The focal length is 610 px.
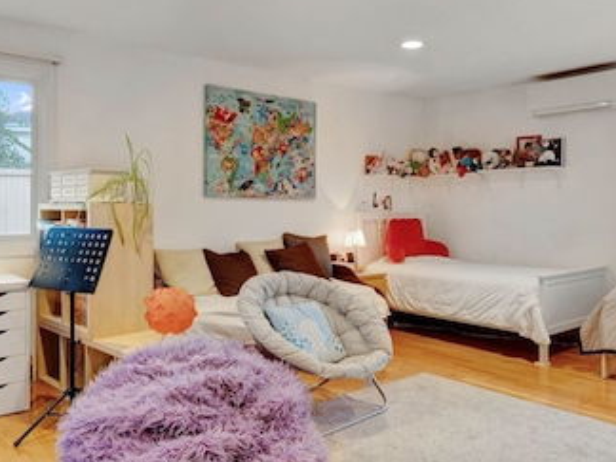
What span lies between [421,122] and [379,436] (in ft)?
14.0

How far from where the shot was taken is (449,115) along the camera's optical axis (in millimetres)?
6258

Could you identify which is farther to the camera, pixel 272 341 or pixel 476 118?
pixel 476 118

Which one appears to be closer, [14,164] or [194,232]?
[14,164]

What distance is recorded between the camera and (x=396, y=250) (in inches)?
227

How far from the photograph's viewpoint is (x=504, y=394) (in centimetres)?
364

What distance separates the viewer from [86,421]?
2.11 m

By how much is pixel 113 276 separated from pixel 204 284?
2.92 feet

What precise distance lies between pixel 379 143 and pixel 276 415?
4.19 metres

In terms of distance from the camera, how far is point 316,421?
312 centimetres

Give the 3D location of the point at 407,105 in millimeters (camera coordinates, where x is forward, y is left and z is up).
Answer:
(6338, -1037, 1289)

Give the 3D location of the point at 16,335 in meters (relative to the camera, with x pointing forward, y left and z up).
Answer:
(3.33, 1.60, -0.58)

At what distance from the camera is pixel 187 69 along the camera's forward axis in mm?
4649

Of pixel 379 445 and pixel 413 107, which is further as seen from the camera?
pixel 413 107

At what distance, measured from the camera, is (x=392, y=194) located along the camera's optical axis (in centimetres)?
622

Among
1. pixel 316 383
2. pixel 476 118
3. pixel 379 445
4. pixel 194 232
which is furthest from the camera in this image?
pixel 476 118

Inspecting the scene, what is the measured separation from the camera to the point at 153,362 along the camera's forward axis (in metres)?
2.45

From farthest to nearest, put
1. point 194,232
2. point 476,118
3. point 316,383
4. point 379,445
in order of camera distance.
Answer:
point 476,118 → point 194,232 → point 316,383 → point 379,445

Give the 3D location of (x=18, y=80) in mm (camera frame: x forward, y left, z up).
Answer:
(3946, 1849, 953)

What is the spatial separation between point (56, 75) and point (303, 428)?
2926 mm

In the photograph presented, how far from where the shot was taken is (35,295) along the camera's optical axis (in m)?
3.83

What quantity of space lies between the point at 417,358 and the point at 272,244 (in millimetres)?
1496

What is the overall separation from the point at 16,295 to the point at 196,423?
5.75 ft
